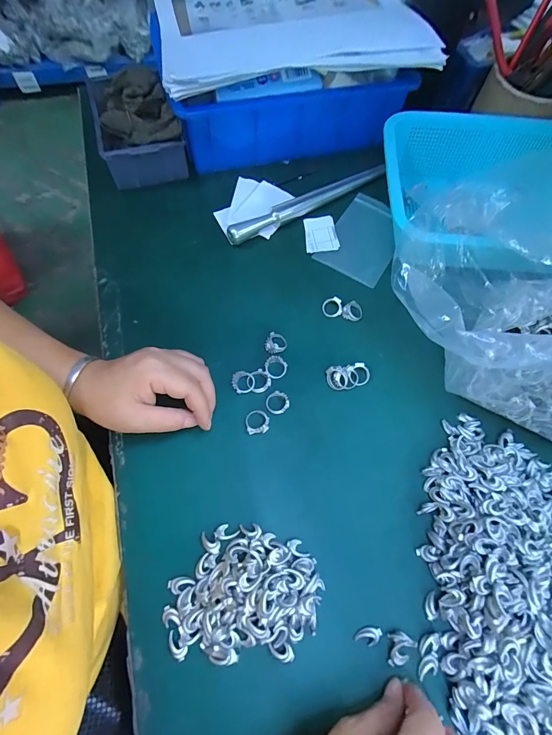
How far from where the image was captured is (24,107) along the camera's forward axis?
2.014 m

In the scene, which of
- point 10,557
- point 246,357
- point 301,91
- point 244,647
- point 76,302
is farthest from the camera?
point 76,302

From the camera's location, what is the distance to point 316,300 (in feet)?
1.288

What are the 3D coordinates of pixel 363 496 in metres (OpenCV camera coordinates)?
(0.078, 0.115, 0.321)

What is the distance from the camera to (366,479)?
32.6 cm

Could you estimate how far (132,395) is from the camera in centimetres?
28.4

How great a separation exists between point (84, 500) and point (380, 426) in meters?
0.252

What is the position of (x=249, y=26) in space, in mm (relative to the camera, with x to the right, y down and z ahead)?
(-32, -411, 434)

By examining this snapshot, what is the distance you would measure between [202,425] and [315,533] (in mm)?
133

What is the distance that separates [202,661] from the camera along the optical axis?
266 mm

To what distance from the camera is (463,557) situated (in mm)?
282

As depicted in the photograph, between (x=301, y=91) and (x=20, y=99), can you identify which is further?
(x=20, y=99)

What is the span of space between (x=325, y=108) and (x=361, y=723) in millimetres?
564

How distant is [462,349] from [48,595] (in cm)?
28.6

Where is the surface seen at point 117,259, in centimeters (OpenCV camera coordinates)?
(-18.1, -12.3, 41.1)

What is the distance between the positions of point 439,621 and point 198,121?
1.733ft

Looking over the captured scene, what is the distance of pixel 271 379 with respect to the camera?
35.5 cm

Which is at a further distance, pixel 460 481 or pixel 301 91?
pixel 301 91

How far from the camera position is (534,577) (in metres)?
0.270

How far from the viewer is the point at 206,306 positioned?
39.7 cm

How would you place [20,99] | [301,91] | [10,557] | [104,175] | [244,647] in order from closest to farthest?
[10,557], [244,647], [301,91], [104,175], [20,99]

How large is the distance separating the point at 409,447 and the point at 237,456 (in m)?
0.161
